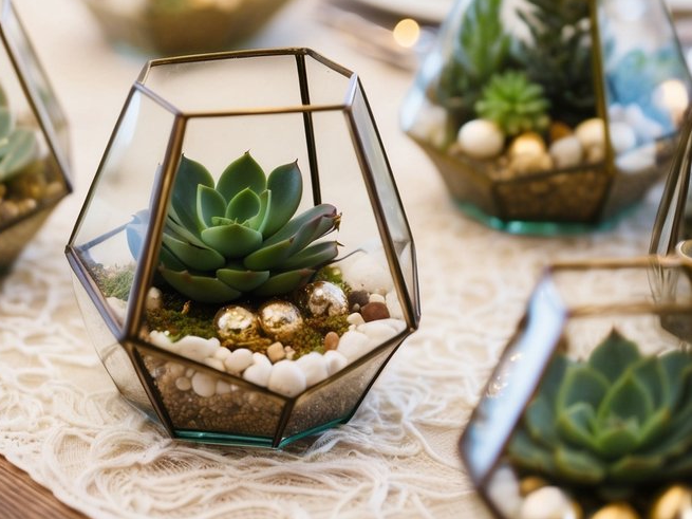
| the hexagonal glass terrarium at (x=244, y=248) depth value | 0.822 m |
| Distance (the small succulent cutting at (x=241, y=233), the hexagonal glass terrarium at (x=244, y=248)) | 0.010 m |
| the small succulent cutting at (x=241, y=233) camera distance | 0.815 m |
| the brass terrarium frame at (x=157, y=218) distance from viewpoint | 0.803 m |
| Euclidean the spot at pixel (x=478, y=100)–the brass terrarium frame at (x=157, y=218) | 0.254 m |
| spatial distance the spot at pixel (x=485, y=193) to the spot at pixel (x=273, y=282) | 0.217 m |
